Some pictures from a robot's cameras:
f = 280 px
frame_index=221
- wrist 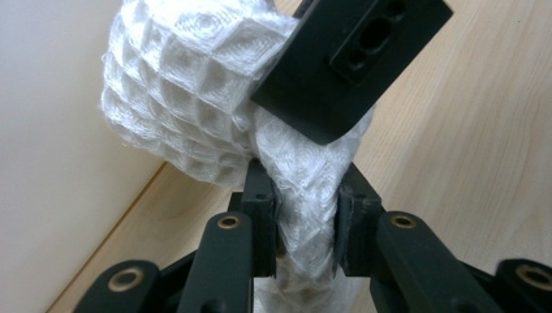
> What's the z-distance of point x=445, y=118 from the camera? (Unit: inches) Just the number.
8.2
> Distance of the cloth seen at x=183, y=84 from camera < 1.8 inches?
Nope.
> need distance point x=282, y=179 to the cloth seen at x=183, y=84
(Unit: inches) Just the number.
1.6
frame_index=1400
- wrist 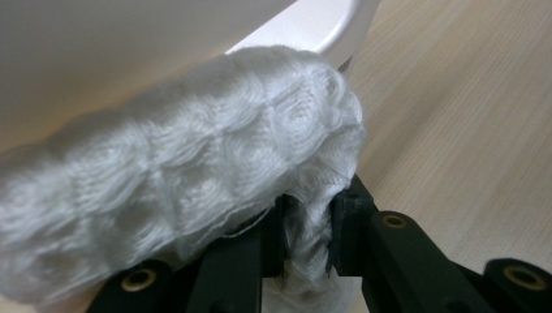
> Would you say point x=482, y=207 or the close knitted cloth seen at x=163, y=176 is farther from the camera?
point x=482, y=207
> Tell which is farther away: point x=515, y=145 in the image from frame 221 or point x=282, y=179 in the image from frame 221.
point x=515, y=145 in the image from frame 221
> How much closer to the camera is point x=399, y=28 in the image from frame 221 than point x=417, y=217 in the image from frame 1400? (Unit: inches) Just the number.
3.8
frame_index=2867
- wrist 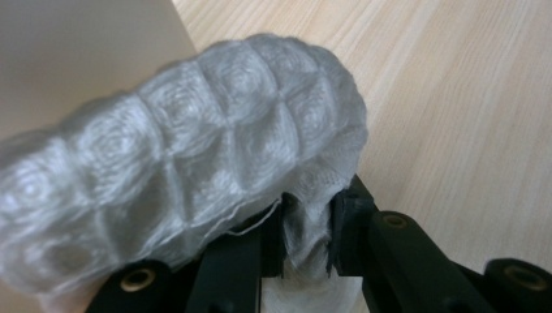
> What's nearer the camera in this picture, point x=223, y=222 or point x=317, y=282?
point x=223, y=222
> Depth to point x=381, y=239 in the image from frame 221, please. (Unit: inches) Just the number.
2.6
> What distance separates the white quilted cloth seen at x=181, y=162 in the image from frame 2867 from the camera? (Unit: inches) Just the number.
2.4
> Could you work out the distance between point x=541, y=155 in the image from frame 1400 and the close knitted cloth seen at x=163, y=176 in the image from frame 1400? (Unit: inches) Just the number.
8.4
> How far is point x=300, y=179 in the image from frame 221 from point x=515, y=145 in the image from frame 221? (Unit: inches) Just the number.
7.5
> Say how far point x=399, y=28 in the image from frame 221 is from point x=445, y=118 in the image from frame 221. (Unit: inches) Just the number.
6.9
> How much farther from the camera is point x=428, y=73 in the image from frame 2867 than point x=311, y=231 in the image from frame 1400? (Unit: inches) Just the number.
3.6
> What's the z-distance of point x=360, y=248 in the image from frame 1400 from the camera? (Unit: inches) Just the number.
3.1
